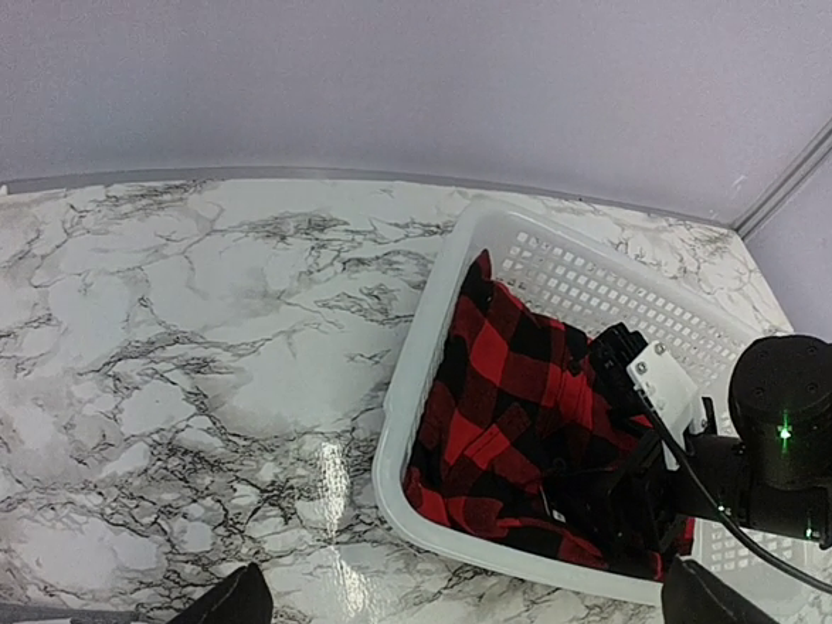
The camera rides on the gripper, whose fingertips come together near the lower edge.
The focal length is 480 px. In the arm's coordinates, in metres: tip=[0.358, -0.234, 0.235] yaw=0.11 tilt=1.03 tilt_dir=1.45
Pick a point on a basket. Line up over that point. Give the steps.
Basket: at (571, 277)
Spot straight below the gripper: (348, 609)
Gap right in the picture ≈ 0.151 m
Gap up in the picture ≈ 0.252 m
Picture right, in the arm's axes = (cos(yaw), sin(yaw)) = (cos(0.11), sin(0.11)) = (0.994, 0.110)
Picture up, in the arm's axes = (-sin(yaw), cos(yaw)) = (-0.110, 0.994)
Move = gap right * picture right + gap up * picture up = 0.151 * (0.994, 0.110) + 0.252 * (-0.110, 0.994) = (0.122, 0.267) m
Target = tip + move = (0.358, -0.234) + (0.122, 0.267) = (0.480, 0.033) m
Length of the move = sqrt(0.122^2 + 0.267^2) = 0.294 m
Lined up to begin with (within 0.02 m)? 0.294 >= 0.02, so no
